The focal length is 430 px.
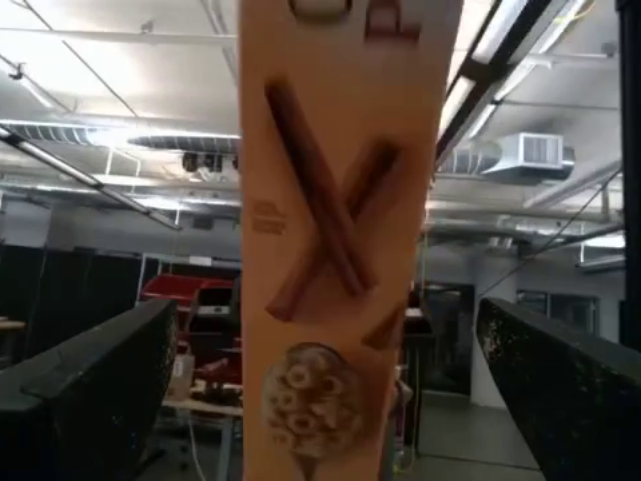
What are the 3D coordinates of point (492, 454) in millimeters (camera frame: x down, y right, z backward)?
(2105, 1677, -4280)

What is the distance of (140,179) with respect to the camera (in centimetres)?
461.7

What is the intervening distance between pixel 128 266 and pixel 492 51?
13.013 ft

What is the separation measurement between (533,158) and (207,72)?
108.88 inches

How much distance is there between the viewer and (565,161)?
3734 millimetres

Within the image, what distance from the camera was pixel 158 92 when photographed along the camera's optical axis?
360.1 centimetres

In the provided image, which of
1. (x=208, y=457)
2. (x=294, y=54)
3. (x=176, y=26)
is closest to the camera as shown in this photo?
(x=294, y=54)

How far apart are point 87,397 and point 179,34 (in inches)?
123.99

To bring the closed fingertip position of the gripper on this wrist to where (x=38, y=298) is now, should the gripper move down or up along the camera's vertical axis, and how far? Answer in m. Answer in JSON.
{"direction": "down", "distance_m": 0.555}

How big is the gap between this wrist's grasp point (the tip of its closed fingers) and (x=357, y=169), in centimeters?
4.0

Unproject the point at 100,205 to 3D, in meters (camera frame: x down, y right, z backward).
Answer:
(-0.409, -2.543, -4.858)

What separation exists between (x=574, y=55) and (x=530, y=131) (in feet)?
3.81

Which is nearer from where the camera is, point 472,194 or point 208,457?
point 208,457

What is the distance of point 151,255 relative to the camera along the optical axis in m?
4.78

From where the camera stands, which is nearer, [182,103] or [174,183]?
[182,103]

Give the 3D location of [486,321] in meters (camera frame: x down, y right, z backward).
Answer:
(0.020, 0.040, -0.107)

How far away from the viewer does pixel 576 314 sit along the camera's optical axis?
5204 mm

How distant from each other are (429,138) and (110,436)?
98 mm

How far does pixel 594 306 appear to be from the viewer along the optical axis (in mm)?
5193

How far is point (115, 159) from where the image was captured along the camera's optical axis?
4.62 m

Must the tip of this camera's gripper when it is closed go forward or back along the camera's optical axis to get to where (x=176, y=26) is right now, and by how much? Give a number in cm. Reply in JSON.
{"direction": "forward", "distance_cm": 274.8}

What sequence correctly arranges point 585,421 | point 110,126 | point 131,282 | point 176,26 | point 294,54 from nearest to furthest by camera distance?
point 585,421, point 294,54, point 176,26, point 110,126, point 131,282

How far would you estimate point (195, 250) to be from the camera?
4.84 metres

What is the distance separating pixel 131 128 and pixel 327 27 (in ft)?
13.90

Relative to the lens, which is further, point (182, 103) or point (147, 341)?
point (182, 103)

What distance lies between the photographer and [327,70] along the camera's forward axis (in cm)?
10.9

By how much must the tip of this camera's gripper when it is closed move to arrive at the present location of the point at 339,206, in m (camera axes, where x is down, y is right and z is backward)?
(-0.030, 0.001, -0.011)
